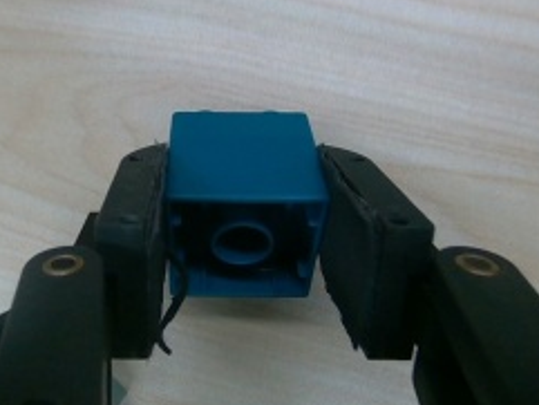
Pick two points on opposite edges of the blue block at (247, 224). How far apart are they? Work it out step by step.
Real size ≈ 3.9 cm
Opposite edges: (247, 112), (247, 296)
Size in pixels = 296 - 112 = 184 px
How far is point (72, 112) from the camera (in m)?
0.135
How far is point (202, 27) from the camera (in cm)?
13.8
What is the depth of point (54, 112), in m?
0.135
